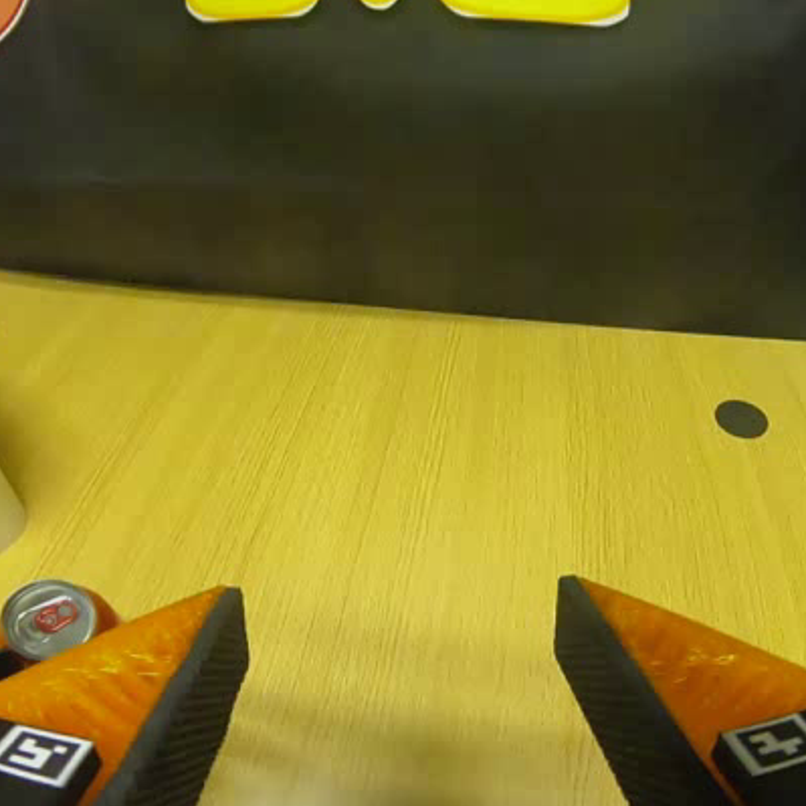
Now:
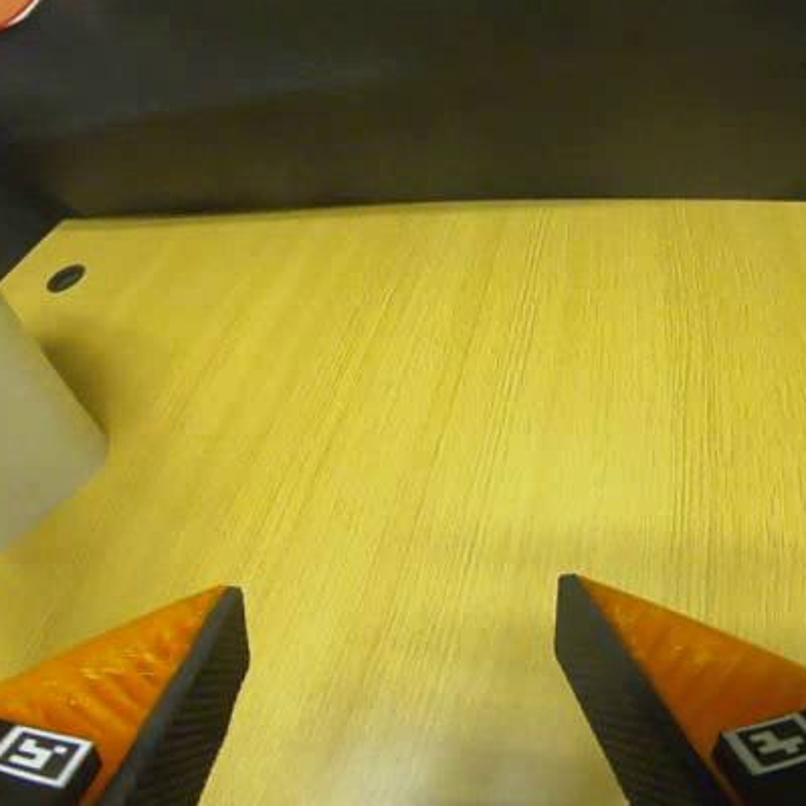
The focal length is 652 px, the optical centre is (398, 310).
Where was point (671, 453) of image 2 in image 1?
[571, 557]
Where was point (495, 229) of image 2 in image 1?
[408, 335]
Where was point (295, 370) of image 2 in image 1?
[215, 459]
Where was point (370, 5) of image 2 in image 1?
[333, 111]
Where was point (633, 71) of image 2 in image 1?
[563, 205]
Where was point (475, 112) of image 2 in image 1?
[408, 224]
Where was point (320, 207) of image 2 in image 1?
[237, 292]
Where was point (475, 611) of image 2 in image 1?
[399, 698]
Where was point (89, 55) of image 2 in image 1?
[40, 108]
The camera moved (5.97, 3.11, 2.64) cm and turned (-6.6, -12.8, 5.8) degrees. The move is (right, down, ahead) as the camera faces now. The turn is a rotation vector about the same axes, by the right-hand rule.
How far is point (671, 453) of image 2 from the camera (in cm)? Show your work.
Same point in image 1: (571, 557)
Lens distortion: too large to triangulate
Estimated depth ~ 36.5 cm
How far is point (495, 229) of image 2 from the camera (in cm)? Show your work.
Same point in image 1: (408, 335)
Lens distortion: too large to triangulate
Estimated depth ~ 58.3 cm
